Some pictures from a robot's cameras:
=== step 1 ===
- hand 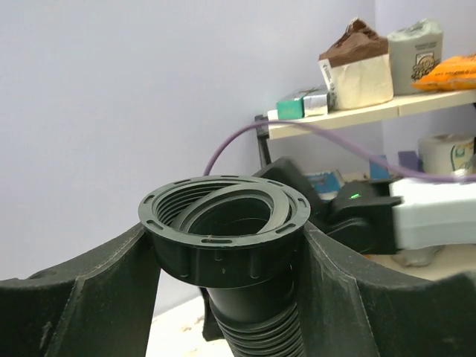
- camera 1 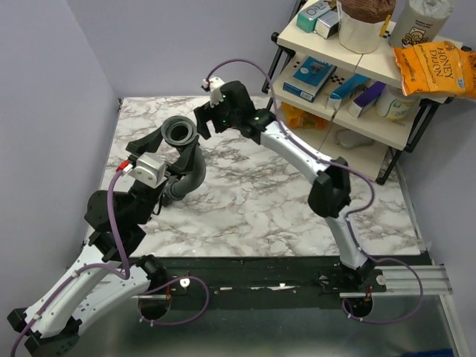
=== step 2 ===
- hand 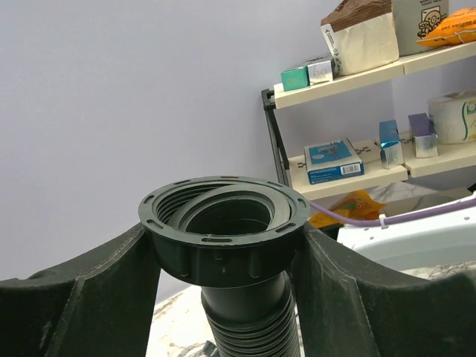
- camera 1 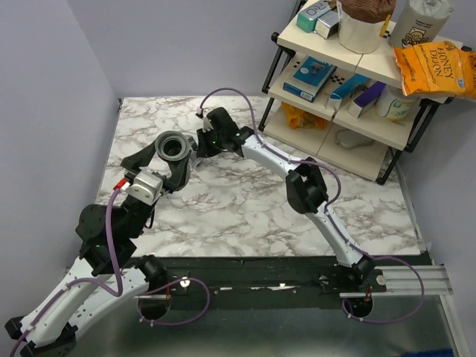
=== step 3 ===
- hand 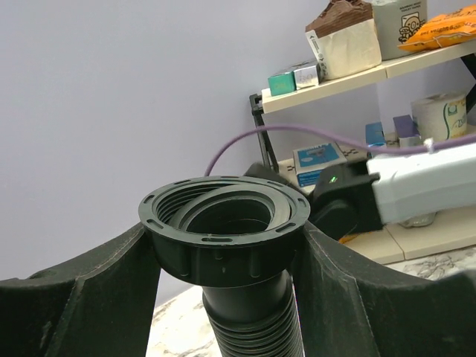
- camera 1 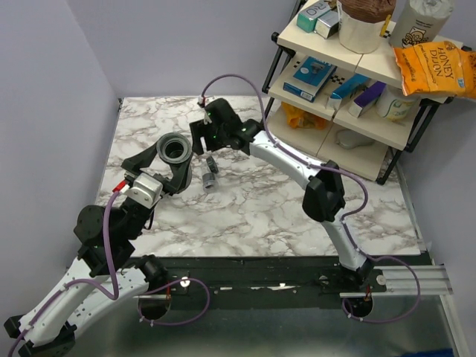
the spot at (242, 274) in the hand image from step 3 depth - 9.6cm.
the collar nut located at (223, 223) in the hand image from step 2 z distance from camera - 14.2cm.
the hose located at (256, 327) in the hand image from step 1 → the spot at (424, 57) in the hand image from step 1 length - 66.0cm.
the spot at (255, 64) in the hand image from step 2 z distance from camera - 75.5cm.
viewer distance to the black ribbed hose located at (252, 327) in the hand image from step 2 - 11.9cm.
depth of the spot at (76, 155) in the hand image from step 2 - 64.7cm.
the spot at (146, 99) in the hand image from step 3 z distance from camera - 68.7cm.
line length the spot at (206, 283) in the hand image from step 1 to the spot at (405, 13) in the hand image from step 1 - 95.0cm.
